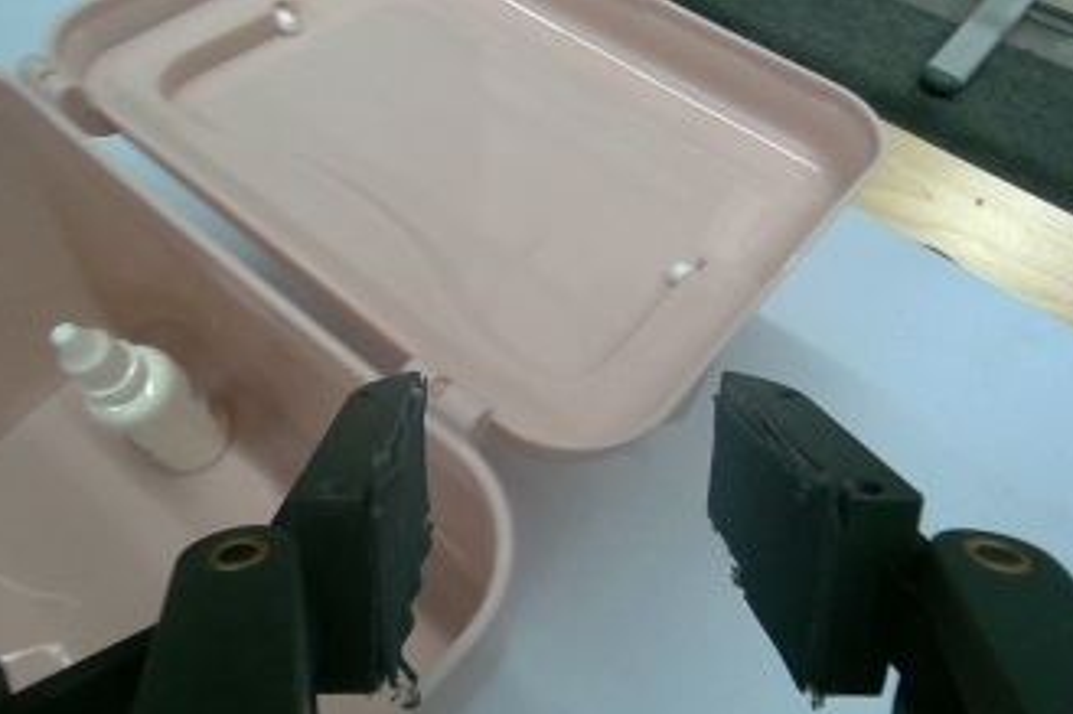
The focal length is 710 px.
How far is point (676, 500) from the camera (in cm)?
26.4
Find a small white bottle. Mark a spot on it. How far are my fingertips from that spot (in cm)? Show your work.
Where the fingertips would meet: pixel (566, 428), depth: about 11.2 cm
Small white bottle: pixel (145, 399), depth: about 22.9 cm
Forward = object depth - fingertip depth = 22.9 - 11.2 = 11.7 cm
Right of the fingertips: about -12.7 cm
Down from the fingertips: about -0.3 cm
Total distance = sqrt(forward^2 + right^2 + down^2) = sqrt(11.7^2 + (-12.7)^2 + (-0.3)^2) = 17.3 cm
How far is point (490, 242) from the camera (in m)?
0.205
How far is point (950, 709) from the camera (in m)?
0.062
